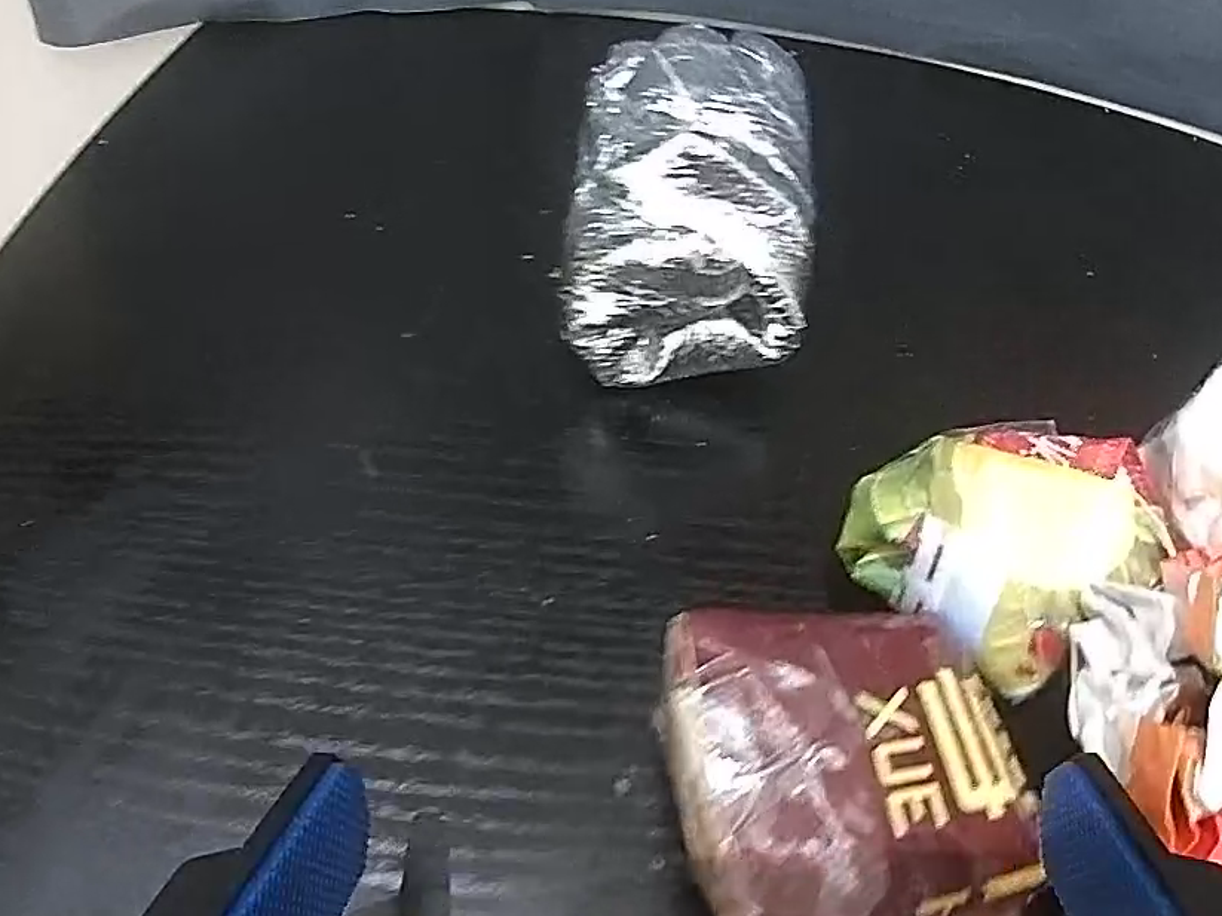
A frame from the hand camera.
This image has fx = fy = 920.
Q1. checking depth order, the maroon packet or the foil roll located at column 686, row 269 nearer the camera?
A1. The maroon packet, by the look of it.

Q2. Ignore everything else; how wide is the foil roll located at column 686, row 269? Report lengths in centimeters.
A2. Approximately 5.0cm.

